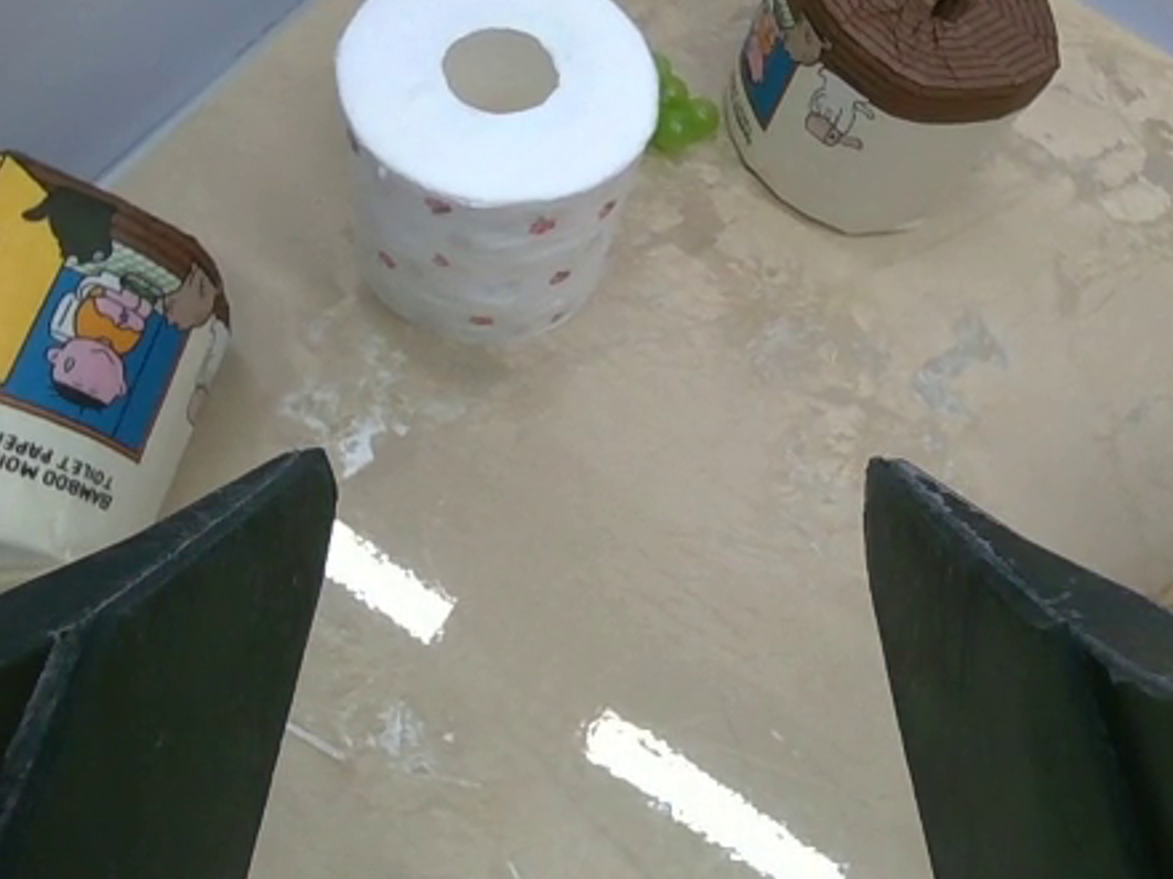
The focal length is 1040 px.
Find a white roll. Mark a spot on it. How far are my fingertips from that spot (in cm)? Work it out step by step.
Where the fingertips would meet: pixel (593, 489), depth ≈ 14.8 cm
White roll: pixel (489, 214), depth ≈ 34.1 cm
Ahead = object depth - fingertip depth = 34.1 - 14.8 = 19.3 cm
Right of the fingertips ≈ -4.5 cm
Down from the fingertips ≈ -5.8 cm
Total distance = √(ahead² + right² + down²) = √(19.3² + (-4.5)² + (-5.8)²) = 20.6 cm
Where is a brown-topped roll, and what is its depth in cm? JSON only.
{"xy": [929, 9], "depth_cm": 41.4}
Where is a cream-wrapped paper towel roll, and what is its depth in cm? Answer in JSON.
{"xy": [3, 342], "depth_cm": 29.1}
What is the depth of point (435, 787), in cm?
35.8
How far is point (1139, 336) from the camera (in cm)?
50.2
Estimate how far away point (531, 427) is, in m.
0.422
